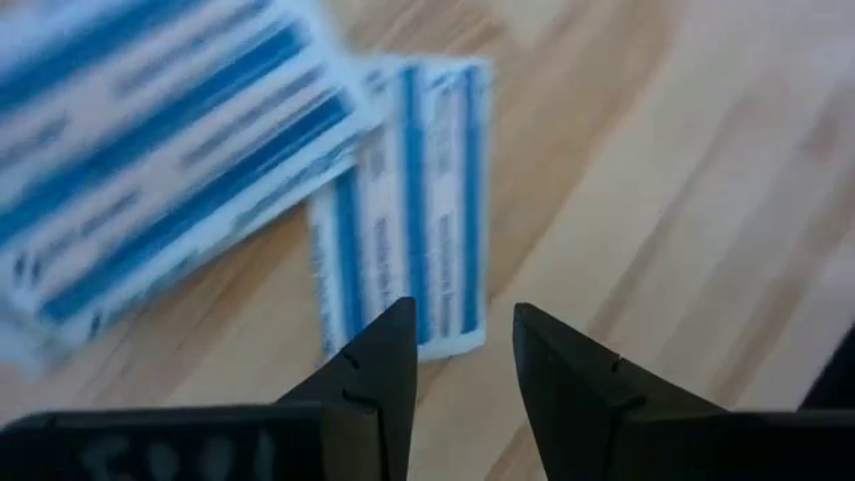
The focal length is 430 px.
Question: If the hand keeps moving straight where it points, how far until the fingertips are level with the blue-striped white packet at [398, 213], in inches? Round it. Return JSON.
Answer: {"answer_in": 1}

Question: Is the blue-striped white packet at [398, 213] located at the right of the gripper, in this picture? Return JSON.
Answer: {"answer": false}

